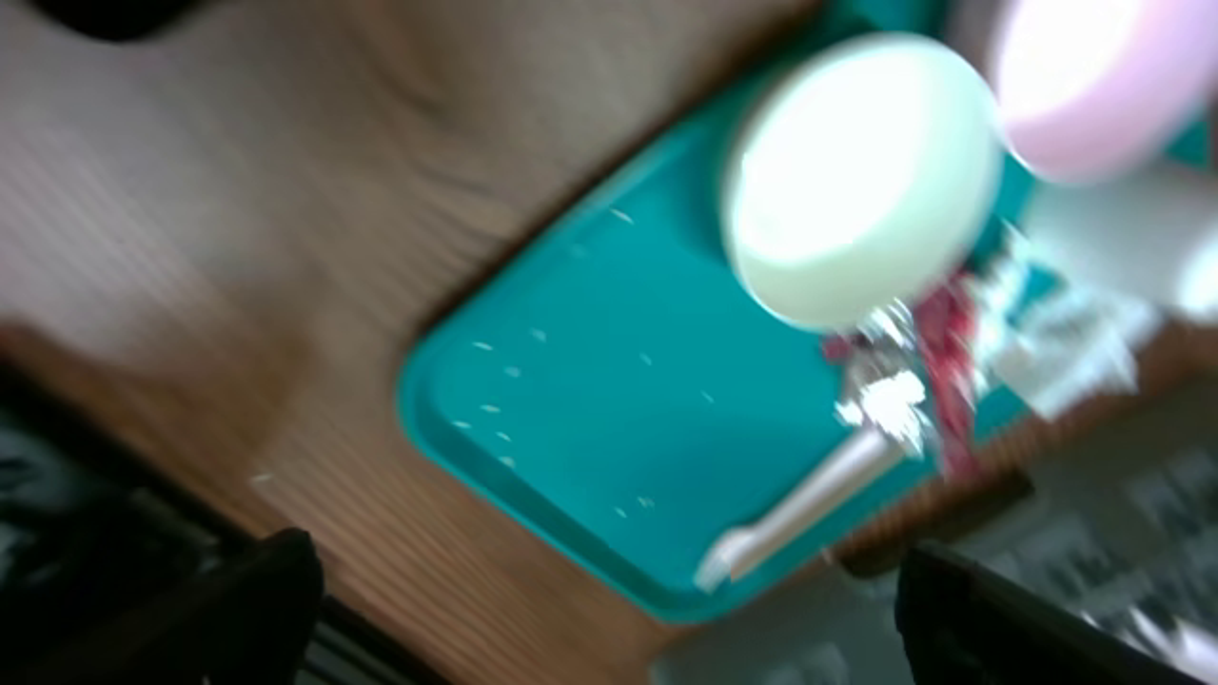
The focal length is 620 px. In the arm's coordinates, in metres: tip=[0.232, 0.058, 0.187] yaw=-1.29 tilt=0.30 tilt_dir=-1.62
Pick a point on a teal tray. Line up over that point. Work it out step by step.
Teal tray: at (615, 396)
Going straight down, the gripper lands at: (478, 185)
Gap right in the image ≈ 0.059 m
Gap up in the image ≈ -0.116 m
Image right, in the arm's axes = (cos(yaw), sin(yaw)) = (cos(-1.29), sin(-1.29)) = (0.277, -0.961)
Image up, in the arm's axes = (-sin(yaw), cos(yaw)) = (0.961, 0.277)
Move = gap right × image right + gap up × image up = 0.059 × (0.277, -0.961) + (-0.116) × (0.961, 0.277) = (-0.095, -0.089) m
New position = tip + move = (0.232, 0.058) + (-0.095, -0.089) = (0.137, -0.031) m
Distance to move = √((-0.095)² + (-0.089)²) = 0.130 m
Lined up already (within 0.02 m)? 0.130 ≥ 0.02, so no
